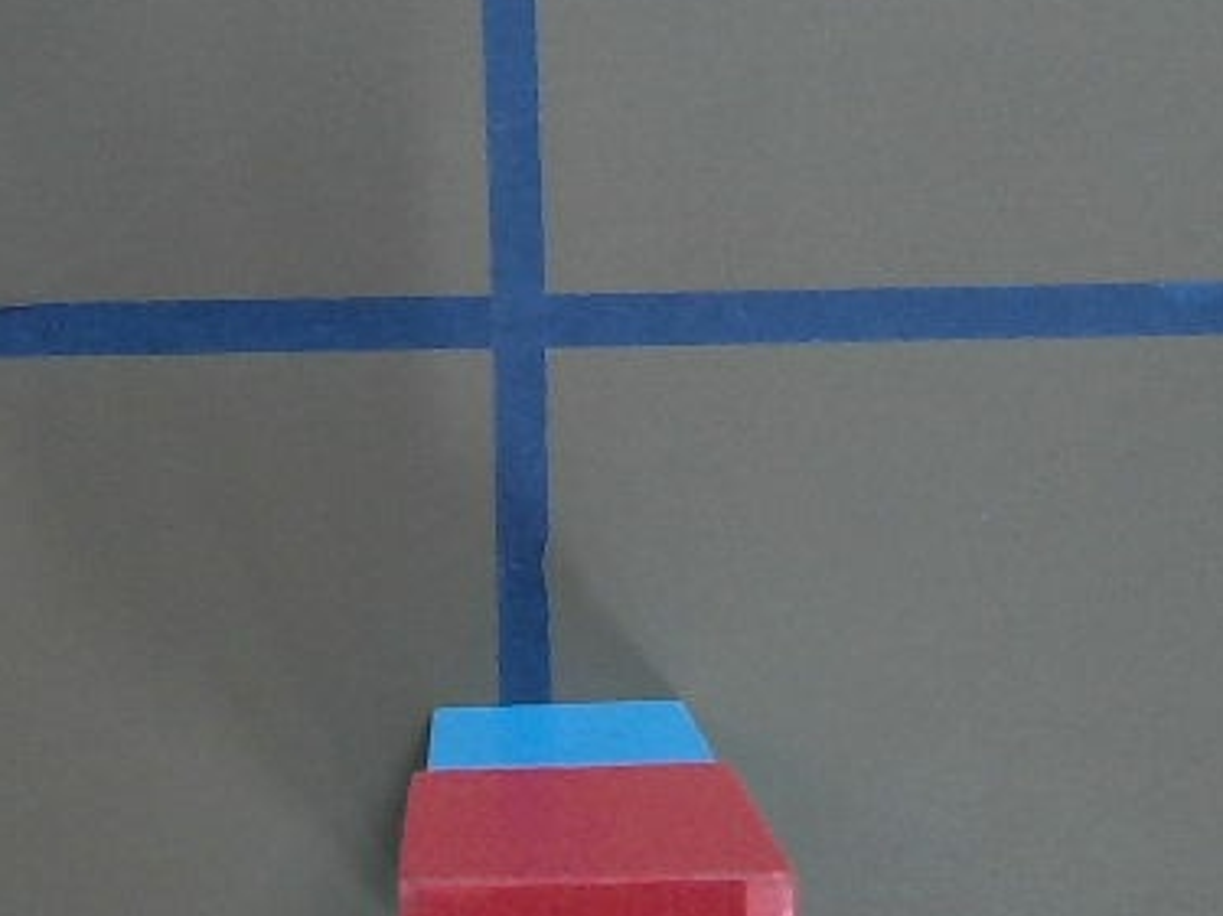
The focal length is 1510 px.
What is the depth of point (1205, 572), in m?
0.29
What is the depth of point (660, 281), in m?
0.28
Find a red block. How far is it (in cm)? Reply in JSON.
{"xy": [523, 858], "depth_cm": 20.4}
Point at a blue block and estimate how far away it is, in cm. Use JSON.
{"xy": [523, 731], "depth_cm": 27.1}
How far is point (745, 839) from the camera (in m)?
0.21
